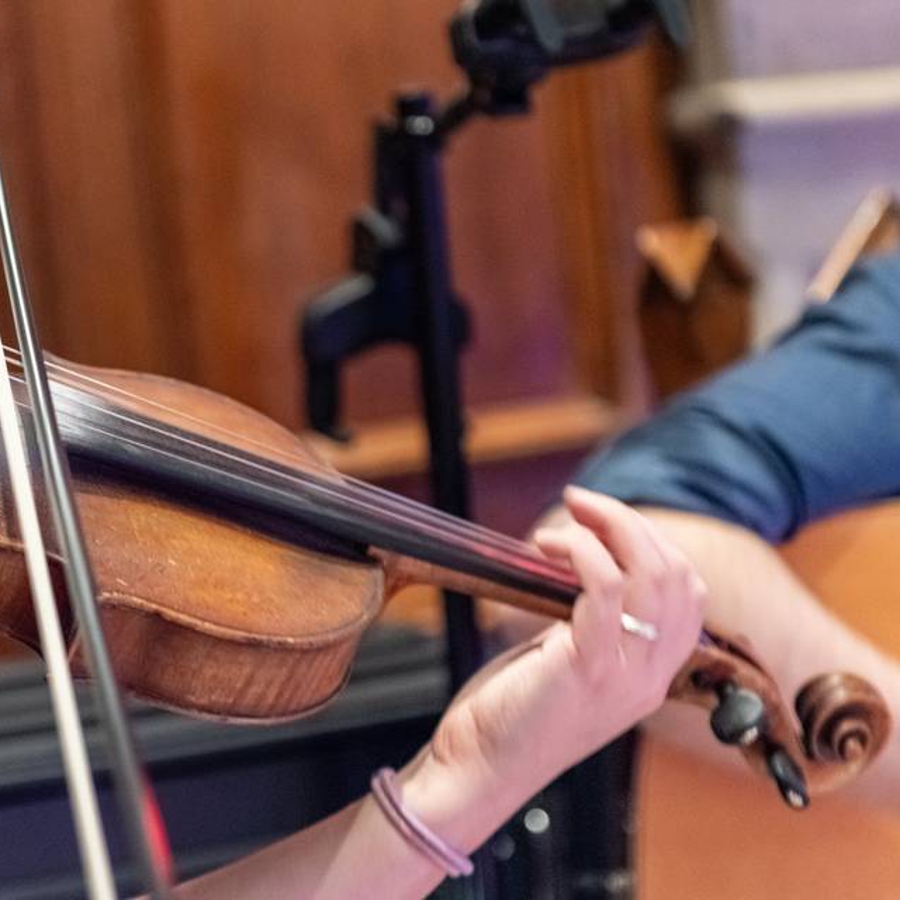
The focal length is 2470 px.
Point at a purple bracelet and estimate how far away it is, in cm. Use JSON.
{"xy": [416, 827], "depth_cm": 87.3}
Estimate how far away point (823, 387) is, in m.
1.182
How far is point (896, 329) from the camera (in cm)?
120.7
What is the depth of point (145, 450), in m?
0.829
